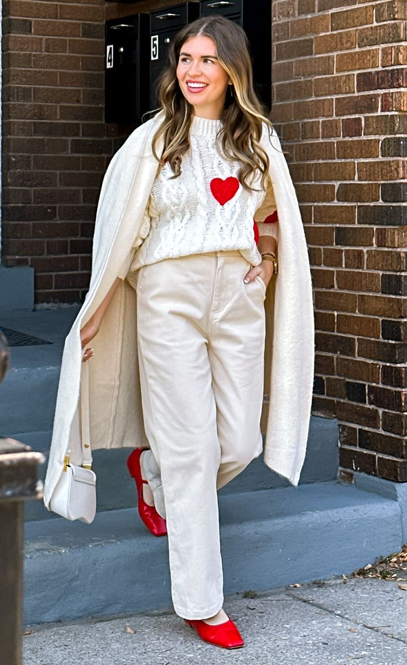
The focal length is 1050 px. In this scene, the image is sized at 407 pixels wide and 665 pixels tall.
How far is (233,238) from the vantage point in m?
3.58

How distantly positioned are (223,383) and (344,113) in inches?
63.7

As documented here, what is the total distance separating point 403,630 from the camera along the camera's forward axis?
12.5 feet

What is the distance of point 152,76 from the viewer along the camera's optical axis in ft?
20.3

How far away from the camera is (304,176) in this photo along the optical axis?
4930mm

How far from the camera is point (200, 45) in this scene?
3.56 m

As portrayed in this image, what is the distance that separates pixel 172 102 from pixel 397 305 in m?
1.44

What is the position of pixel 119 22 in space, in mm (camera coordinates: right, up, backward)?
(-510, 1874, -6355)

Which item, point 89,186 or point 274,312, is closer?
point 274,312

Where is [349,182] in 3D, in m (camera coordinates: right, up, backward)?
(0.65, 0.67, -4.71)

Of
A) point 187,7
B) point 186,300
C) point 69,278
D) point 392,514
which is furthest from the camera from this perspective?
point 69,278

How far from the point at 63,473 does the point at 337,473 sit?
5.83 ft

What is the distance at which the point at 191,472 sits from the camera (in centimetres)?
361

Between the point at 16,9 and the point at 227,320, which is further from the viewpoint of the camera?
the point at 16,9

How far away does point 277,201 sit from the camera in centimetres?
376

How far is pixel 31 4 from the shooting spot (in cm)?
641

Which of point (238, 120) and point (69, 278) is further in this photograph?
point (69, 278)

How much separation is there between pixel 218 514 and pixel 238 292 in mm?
821

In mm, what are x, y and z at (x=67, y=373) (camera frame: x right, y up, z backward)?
(-463, -140, -3584)

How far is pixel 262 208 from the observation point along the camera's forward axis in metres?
3.88

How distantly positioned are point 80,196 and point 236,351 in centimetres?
324

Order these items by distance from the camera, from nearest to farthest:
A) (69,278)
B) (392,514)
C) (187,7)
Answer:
(392,514), (187,7), (69,278)

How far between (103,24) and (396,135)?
2.86 metres
